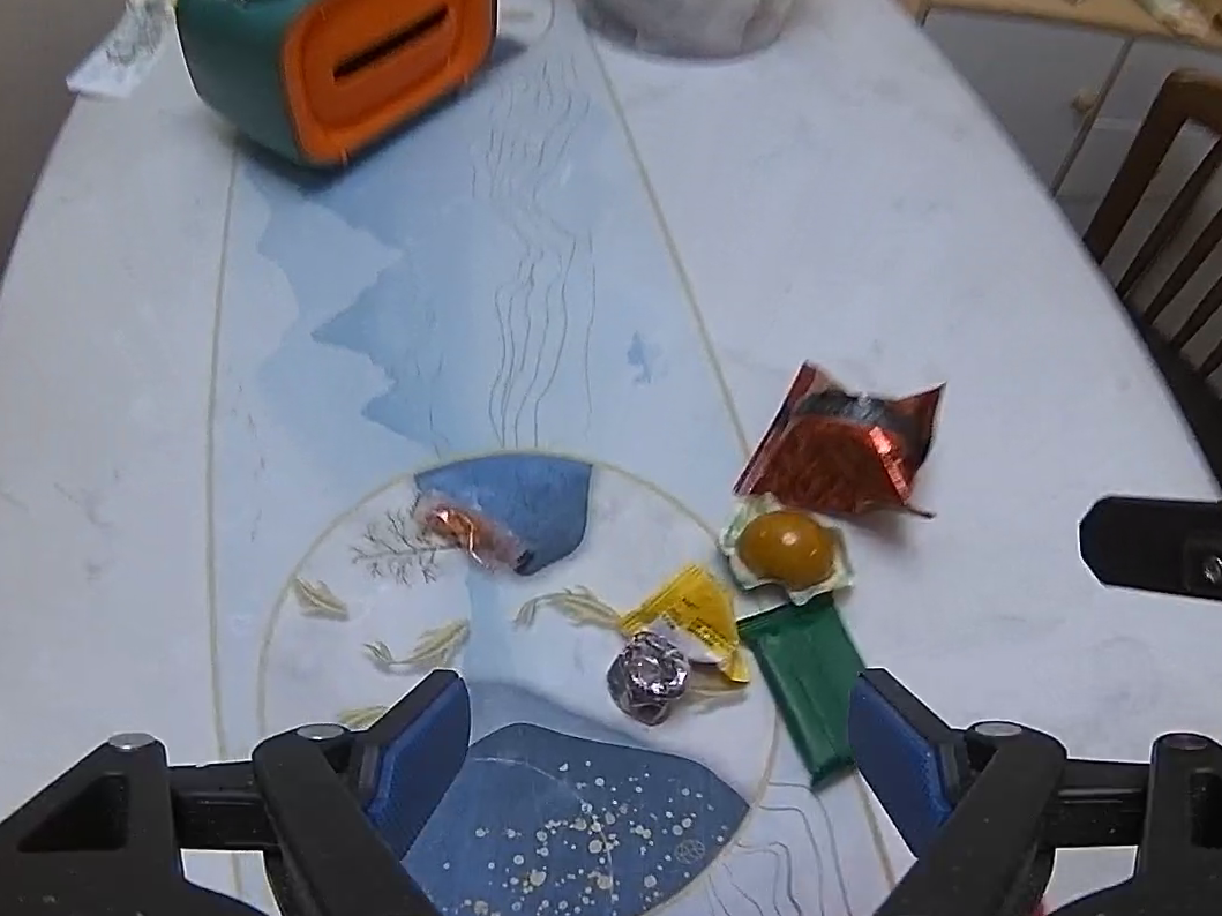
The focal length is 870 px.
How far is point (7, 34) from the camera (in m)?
0.735
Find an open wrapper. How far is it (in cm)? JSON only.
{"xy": [785, 547], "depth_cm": 41.2}
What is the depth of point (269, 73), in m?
0.447
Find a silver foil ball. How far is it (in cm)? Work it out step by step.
Pixel: (653, 681)
Endpoints: (621, 709), (678, 643)
Size in pixels = √((678 - 621)² + (709 - 643)²) = 87 px
Physical size ≈ 3.9 cm
Depth = focal length × physical size / size in pixels = 870 × 3.9 / 87 = 39.0 cm
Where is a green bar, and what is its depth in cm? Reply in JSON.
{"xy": [809, 688], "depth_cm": 39.5}
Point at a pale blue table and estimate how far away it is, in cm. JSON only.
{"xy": [900, 197], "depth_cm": 58.9}
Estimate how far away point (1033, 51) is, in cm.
79.4
